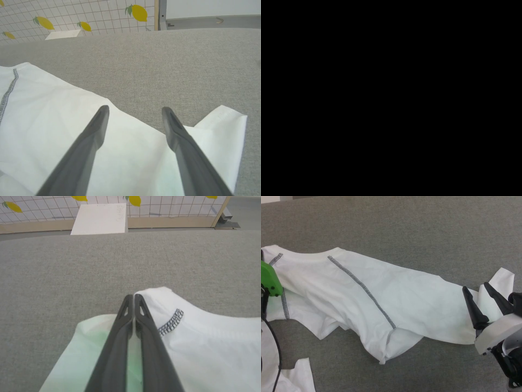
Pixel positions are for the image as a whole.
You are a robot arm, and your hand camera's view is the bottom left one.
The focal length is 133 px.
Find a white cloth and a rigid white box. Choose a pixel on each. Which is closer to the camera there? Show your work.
White cloth: at (214, 348), depth ≈ 11.7 cm
Rigid white box: at (99, 218), depth ≈ 57.7 cm
Depths: 11.7 < 57.7
Answer: white cloth
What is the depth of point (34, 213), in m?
0.710
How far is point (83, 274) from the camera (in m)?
0.168
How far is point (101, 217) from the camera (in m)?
0.580
